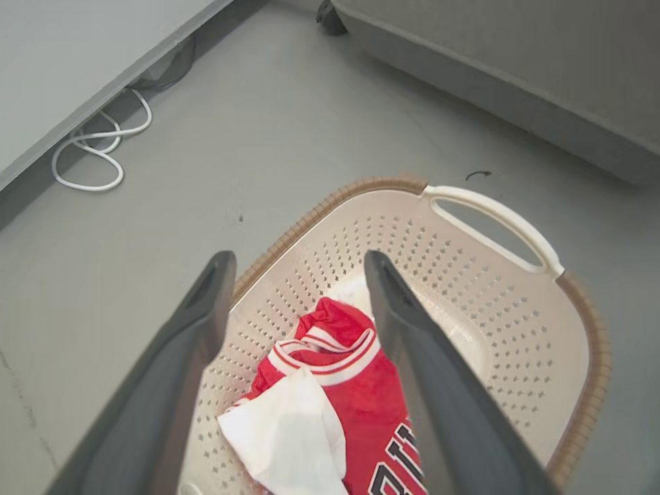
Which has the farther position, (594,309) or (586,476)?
(586,476)

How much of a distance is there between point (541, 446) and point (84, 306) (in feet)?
1.689

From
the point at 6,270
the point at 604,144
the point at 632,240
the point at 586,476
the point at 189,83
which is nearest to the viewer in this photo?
the point at 586,476

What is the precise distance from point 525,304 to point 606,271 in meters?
0.195

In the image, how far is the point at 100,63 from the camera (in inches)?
18.30

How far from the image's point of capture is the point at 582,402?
0.214 m

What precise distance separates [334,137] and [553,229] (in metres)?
0.314

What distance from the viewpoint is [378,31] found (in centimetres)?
43.6

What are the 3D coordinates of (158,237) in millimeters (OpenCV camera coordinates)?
(-244, -14, 465)

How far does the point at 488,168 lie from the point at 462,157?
0.037 m

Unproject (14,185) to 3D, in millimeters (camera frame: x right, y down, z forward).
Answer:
(-543, -107, 529)

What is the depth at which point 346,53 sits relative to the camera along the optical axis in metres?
0.577

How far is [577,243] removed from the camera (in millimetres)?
409

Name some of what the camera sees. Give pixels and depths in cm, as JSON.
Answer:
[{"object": "seat", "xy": [557, 83], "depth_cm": 33.0}, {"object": "jersey", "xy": [366, 384], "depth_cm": 31.7}]

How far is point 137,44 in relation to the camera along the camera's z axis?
0.490m

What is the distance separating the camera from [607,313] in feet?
1.238

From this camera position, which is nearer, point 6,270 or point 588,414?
point 588,414

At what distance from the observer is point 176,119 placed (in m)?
0.554
